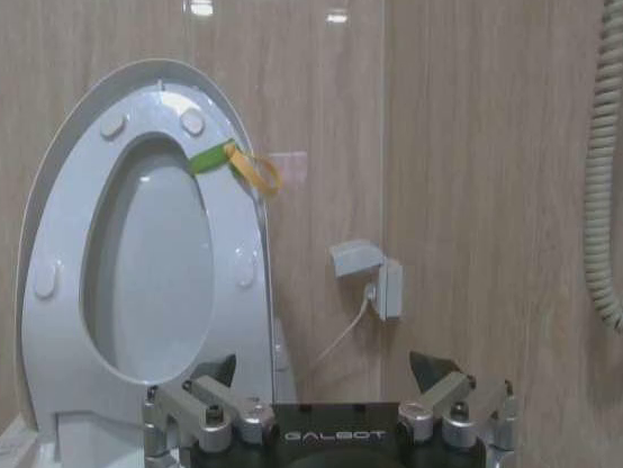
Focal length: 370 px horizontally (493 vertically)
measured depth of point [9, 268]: 84.4 cm
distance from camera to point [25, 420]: 54.7 cm
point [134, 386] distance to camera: 54.3 cm
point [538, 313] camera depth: 39.3 cm
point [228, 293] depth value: 55.6 cm
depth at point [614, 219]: 28.5 cm
